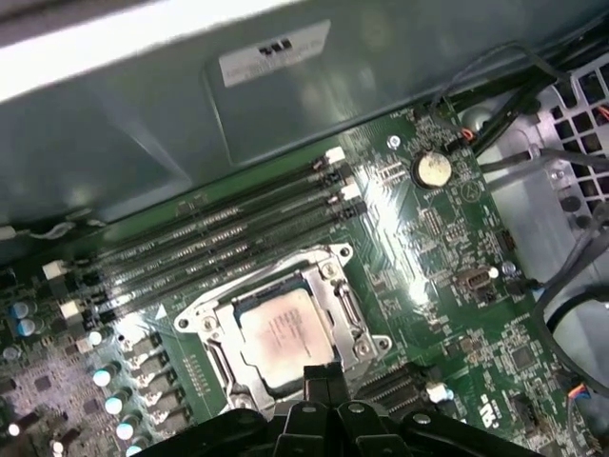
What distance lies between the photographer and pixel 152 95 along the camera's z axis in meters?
0.094

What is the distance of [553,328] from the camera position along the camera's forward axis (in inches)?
8.90

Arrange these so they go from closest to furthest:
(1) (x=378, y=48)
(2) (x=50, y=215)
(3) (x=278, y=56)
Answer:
(3) (x=278, y=56), (1) (x=378, y=48), (2) (x=50, y=215)

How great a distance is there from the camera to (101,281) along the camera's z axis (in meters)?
0.190

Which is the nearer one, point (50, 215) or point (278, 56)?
point (278, 56)

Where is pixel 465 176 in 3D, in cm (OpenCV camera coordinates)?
(9.7, -3.3, 22.2)

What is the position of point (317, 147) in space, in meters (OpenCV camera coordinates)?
(0.008, -0.047, 0.210)

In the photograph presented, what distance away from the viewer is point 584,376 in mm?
213

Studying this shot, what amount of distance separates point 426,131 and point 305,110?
9.5 cm

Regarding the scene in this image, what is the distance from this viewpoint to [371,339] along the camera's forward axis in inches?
8.08

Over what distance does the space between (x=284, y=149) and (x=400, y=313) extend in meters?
0.112

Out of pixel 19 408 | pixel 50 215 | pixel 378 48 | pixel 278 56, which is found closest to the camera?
pixel 278 56

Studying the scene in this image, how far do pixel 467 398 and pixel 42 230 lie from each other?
238 millimetres

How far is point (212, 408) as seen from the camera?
198 mm

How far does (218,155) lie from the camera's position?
0.166 m

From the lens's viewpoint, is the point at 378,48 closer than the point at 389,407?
Yes

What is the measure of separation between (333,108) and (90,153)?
3.97 inches

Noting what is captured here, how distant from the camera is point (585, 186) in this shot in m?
0.234

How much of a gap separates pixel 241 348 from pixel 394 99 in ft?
0.507

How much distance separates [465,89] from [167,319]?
0.226 metres

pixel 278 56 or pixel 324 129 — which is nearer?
pixel 278 56

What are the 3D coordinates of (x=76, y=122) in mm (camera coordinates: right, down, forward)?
(-56, -27, 93)

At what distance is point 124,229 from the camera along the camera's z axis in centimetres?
19.6
